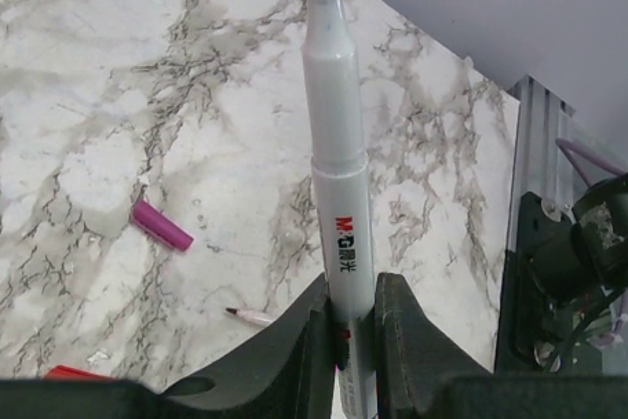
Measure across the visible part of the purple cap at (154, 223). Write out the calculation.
Real size ≈ 4.1 cm
Endpoints: (134, 208), (187, 248)
Size in the image = √((187 − 134)² + (248 − 208)²) = 66 px
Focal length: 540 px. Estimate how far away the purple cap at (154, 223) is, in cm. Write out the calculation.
Depth = focal length × real size ÷ size in the image = 540 × 4.1 ÷ 66 = 33.5 cm
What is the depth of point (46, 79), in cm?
35.8
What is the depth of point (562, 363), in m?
0.49
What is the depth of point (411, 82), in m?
0.58
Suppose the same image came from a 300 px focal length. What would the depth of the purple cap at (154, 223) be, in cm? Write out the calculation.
Depth = focal length × real size ÷ size in the image = 300 × 4.1 ÷ 66 = 18.6 cm
